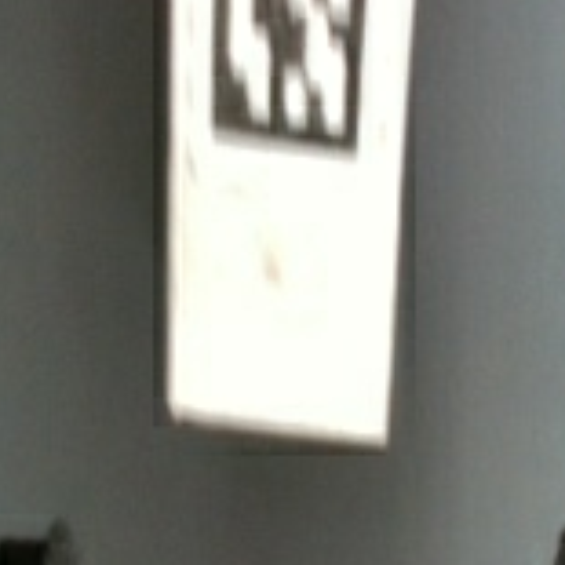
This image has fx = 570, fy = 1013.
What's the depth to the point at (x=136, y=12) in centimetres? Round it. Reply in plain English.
It's roughly 10 centimeters from the lens.
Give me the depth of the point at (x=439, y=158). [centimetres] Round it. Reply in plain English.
That's 10 centimeters.
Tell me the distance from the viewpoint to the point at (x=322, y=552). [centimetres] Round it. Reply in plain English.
Looks like 12 centimeters.
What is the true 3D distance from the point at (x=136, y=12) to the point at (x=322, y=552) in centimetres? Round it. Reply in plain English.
Best guess: 7 centimeters.
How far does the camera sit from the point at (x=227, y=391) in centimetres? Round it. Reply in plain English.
8 centimeters or so.
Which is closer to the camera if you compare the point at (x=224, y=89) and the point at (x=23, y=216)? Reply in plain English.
The nearer one is the point at (x=224, y=89).
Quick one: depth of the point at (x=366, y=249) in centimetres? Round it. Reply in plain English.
Depth: 8 centimeters.
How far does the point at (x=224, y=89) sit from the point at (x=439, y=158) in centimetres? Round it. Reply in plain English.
Estimated: 5 centimeters.
